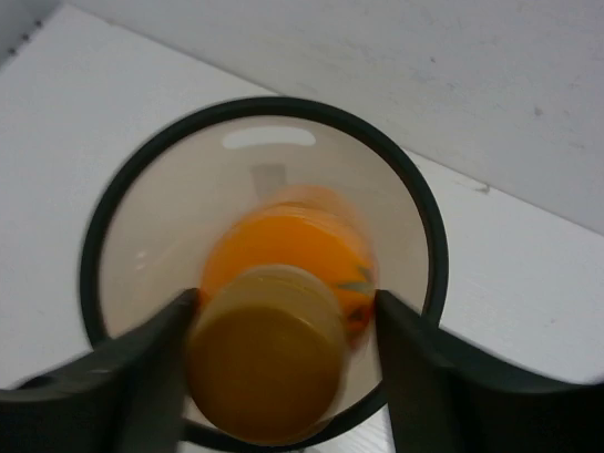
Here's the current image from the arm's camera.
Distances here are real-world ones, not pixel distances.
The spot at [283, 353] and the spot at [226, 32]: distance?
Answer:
Approx. 49.2 centimetres
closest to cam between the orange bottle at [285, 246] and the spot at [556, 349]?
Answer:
The orange bottle at [285, 246]
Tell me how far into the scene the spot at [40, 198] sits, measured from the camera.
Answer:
Approx. 52.4 centimetres
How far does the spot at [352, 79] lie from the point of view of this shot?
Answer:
Approx. 47.3 centimetres
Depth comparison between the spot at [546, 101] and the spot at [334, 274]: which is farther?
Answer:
The spot at [546, 101]
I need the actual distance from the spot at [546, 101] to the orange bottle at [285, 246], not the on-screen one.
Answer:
Approx. 33.8 centimetres
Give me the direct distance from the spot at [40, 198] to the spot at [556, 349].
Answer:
Approx. 61.0 centimetres
